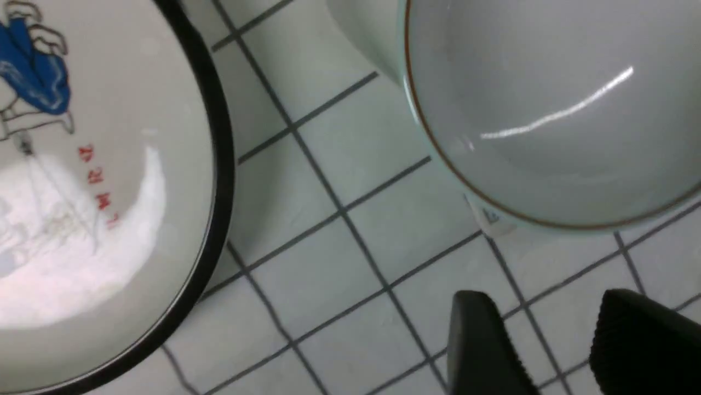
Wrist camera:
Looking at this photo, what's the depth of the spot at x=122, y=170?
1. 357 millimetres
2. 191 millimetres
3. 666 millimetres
2
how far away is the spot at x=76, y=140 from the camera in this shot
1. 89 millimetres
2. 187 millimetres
2
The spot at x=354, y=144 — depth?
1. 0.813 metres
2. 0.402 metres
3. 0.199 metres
3
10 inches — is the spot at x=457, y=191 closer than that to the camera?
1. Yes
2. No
1
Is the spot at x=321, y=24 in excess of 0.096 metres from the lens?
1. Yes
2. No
1
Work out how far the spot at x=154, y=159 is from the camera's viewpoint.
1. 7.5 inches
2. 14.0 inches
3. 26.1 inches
1
